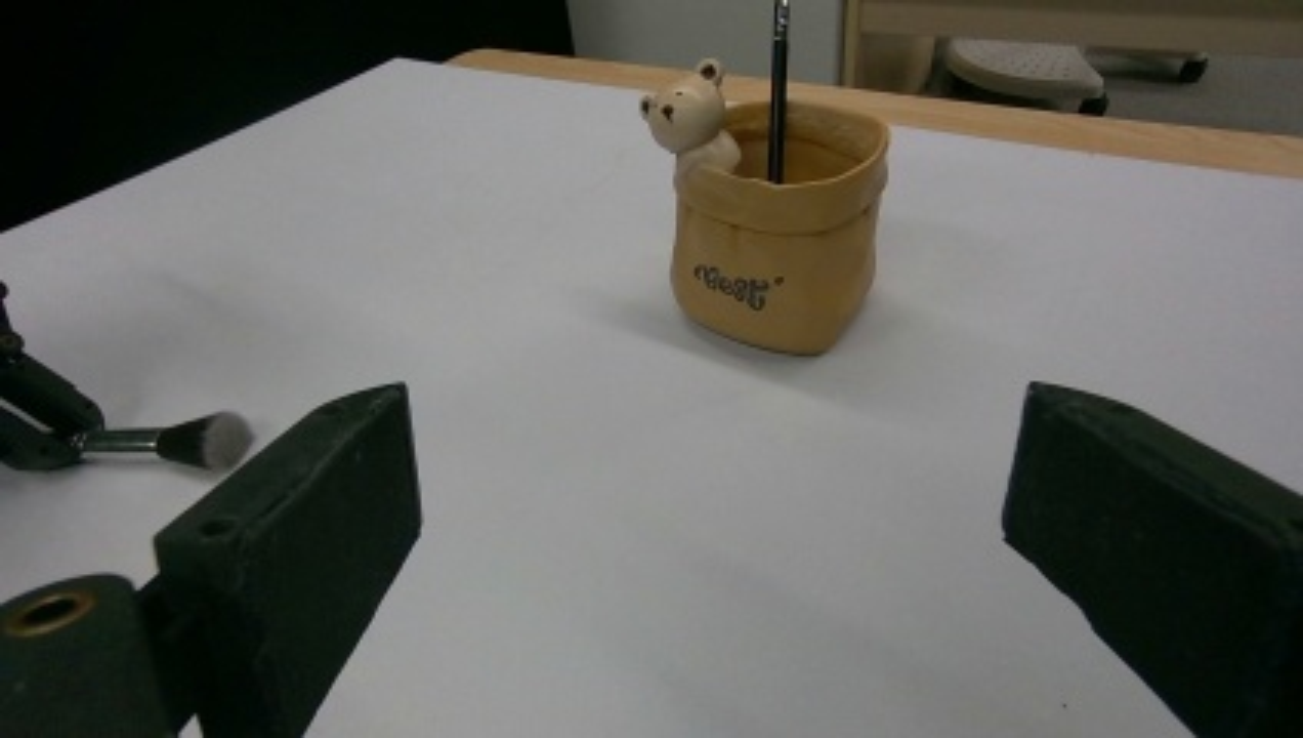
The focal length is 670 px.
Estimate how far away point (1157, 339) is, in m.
0.25
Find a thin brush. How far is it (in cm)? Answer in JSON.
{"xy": [204, 444], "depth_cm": 25.5}
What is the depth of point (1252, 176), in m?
0.32
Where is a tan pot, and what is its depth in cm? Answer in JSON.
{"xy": [772, 272], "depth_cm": 24.2}
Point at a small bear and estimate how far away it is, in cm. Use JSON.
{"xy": [686, 109], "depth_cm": 22.6}
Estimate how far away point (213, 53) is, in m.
1.16
